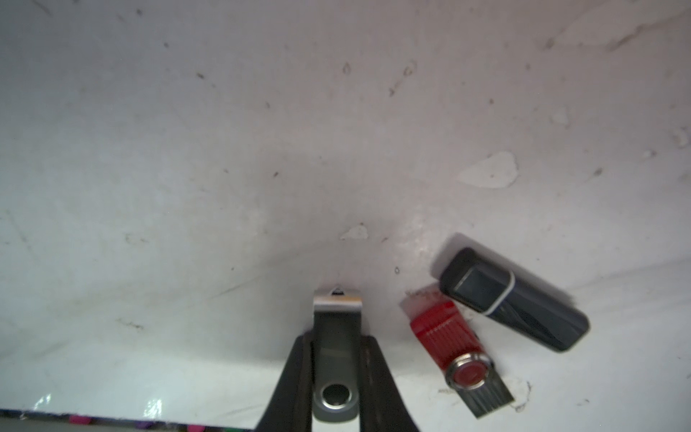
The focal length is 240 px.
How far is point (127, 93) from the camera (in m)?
0.066
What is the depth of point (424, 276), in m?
0.088
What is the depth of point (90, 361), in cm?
9.8
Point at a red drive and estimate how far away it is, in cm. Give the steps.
Location: (447, 338)
Edge pixels: (428, 309), (479, 386)
Apparent size = sqrt((479 - 428)^2 + (386 - 309)^2) = 92 px
Real size: about 3.5 cm
Depth = focal length * real size / apparent size = 240 * 3.5 / 92 = 9.1 cm
